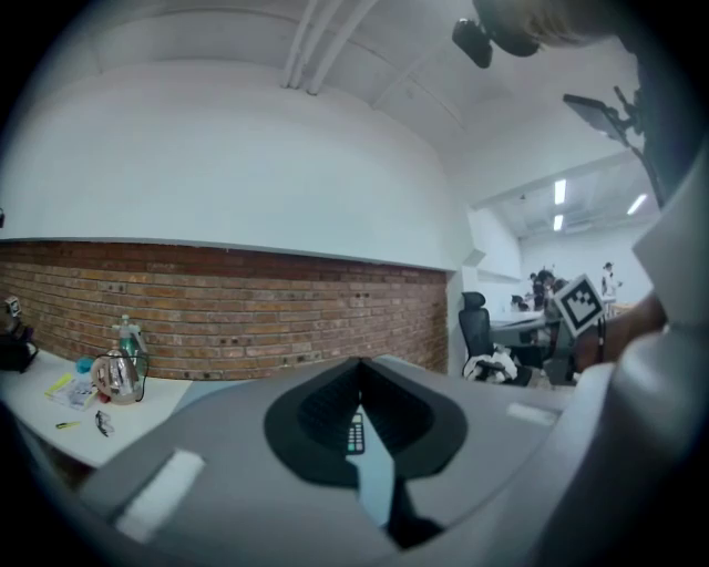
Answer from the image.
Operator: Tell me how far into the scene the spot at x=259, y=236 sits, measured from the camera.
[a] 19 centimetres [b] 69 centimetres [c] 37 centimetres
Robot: [b] 69 centimetres
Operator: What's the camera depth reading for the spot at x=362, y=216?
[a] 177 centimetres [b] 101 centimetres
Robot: [b] 101 centimetres
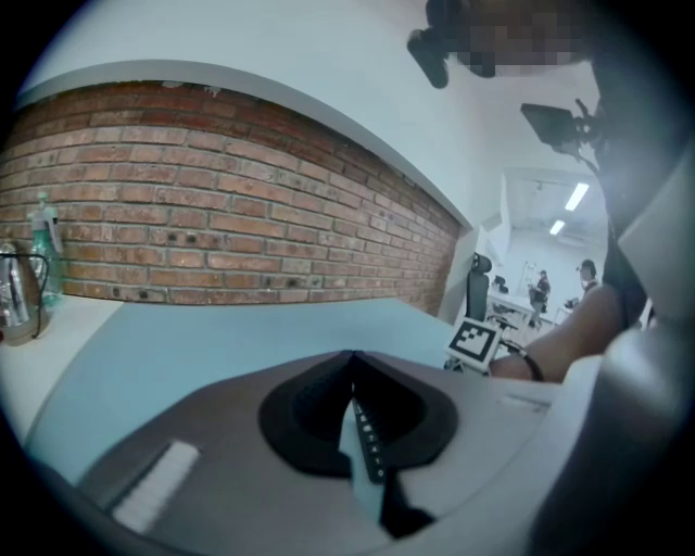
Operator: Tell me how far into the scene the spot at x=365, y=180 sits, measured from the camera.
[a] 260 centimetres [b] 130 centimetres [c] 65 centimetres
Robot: [c] 65 centimetres
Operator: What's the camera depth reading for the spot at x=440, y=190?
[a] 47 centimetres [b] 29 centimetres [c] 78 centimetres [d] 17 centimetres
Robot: [c] 78 centimetres
